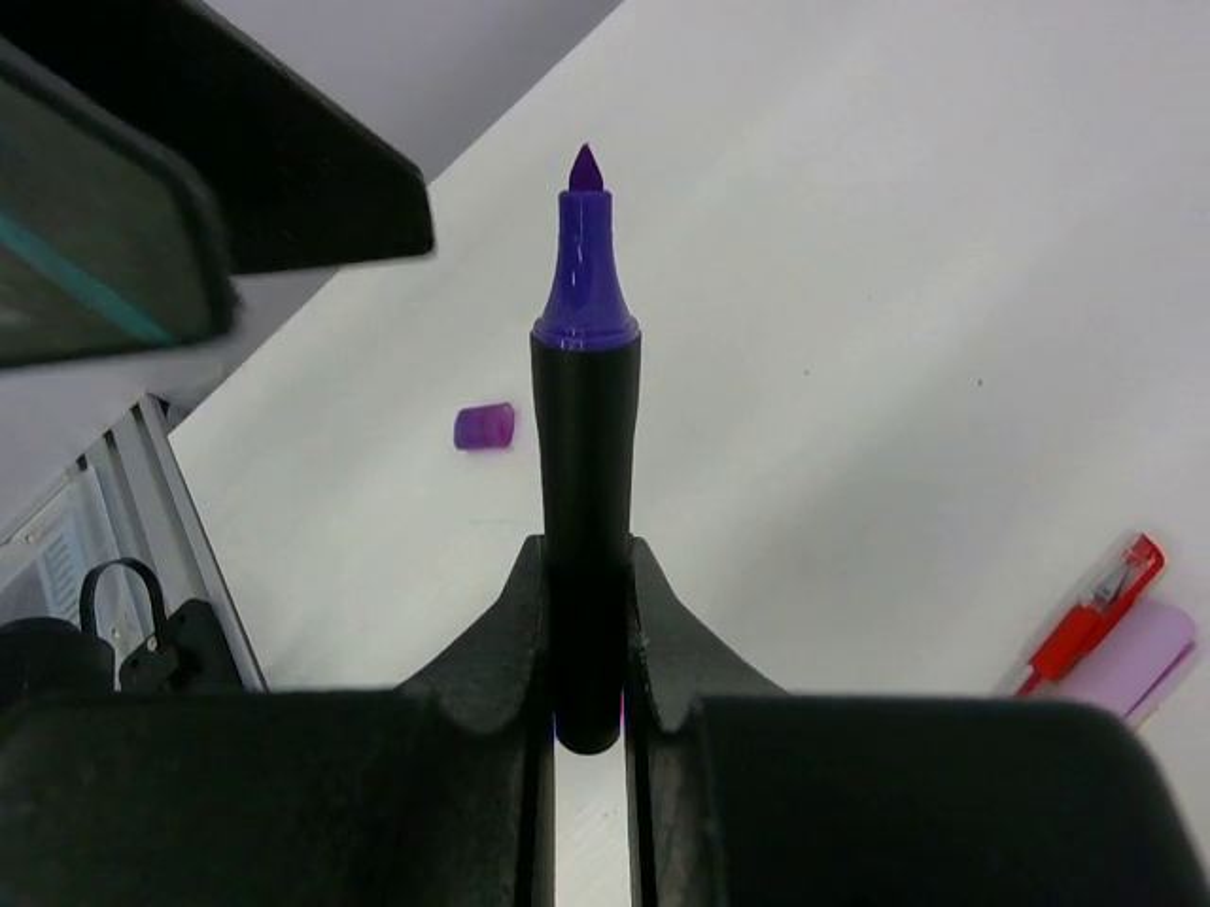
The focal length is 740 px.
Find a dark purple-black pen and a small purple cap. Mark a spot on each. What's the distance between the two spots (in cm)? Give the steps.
Dark purple-black pen: pixel (587, 331), depth ≈ 10.3 cm
Small purple cap: pixel (481, 426), depth ≈ 41.1 cm
Offset in the image plane ≈ 6.5 cm
Depth offset = 41.1 − 10.3 = 30.8 cm
Distance = √(offset in the image plane² + depth offset²) = √(6.5² + 30.8²) = 31.5 cm
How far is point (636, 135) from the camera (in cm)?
48.0
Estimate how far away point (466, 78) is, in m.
0.578
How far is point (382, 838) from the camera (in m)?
0.038
